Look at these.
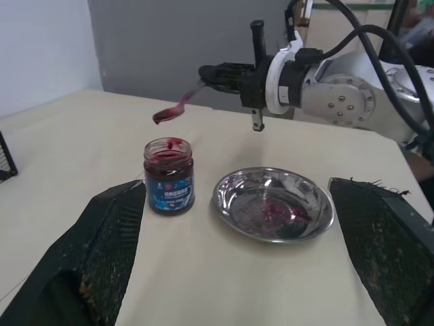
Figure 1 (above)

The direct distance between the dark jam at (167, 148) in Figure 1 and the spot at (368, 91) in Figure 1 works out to 20.7 cm.
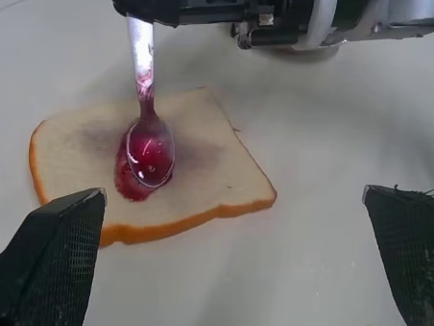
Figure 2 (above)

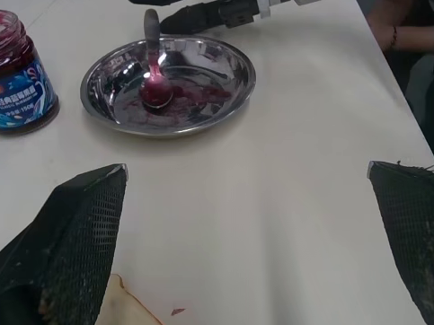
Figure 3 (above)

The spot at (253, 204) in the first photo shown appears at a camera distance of 33.9 cm.
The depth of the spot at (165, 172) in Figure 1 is 28.5 cm.
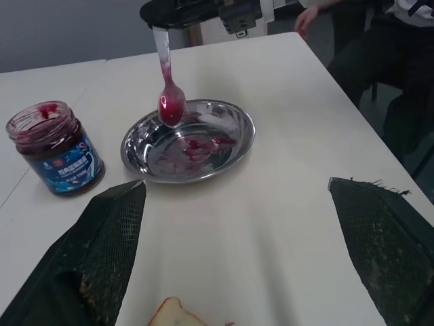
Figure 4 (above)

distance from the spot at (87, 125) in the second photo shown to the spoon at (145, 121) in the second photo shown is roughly 4.1 cm
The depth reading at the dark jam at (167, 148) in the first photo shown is 31.0 cm.
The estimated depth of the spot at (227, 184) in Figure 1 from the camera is 34.4 cm.
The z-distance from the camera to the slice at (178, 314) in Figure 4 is 16.0 cm.
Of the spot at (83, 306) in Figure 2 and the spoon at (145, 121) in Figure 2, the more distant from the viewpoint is the spoon at (145, 121) in Figure 2.
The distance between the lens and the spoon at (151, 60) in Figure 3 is 30.1 cm.
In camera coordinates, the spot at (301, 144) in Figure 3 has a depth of 26.2 cm.
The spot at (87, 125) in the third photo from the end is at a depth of 23.7 cm.
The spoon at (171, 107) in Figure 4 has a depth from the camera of 25.8 cm.
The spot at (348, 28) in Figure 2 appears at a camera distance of 21.8 cm.
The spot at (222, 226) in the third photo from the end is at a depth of 22.7 cm.
